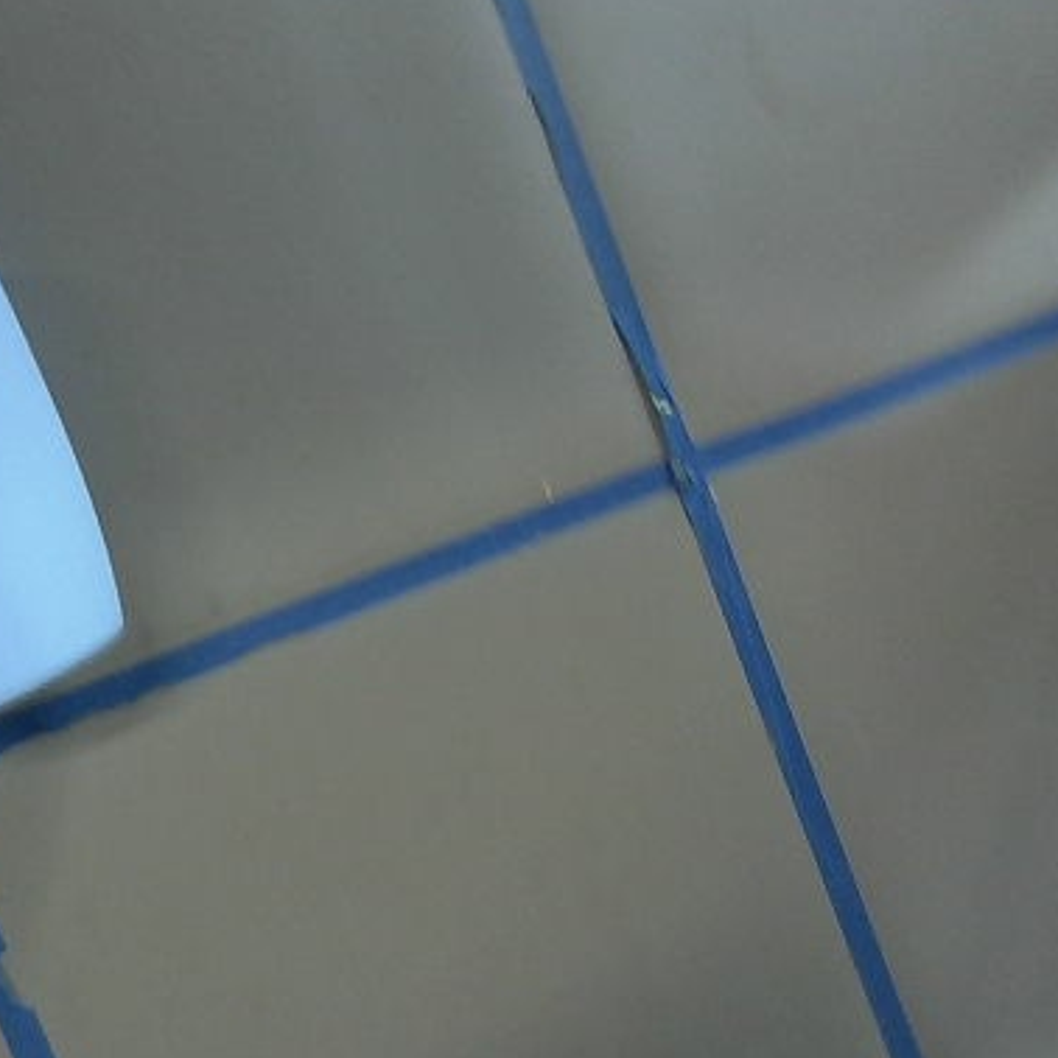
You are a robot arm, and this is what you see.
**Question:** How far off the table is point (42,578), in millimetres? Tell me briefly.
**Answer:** Point (42,578) is 61 millimetres above the table.

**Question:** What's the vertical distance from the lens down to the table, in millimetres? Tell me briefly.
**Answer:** The camera is 360 millimetres above the table.

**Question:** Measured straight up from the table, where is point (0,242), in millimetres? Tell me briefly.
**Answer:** Measured up from the table, point (0,242) is at 0 millimetres.

